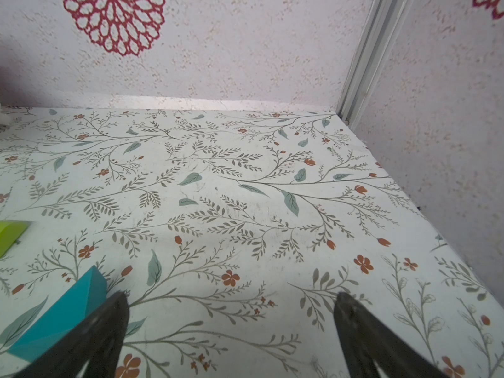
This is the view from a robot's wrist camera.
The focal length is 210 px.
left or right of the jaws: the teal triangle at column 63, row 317 left
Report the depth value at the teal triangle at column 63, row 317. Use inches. 5.4
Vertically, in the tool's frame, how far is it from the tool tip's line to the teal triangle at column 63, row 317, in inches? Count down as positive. +1.8
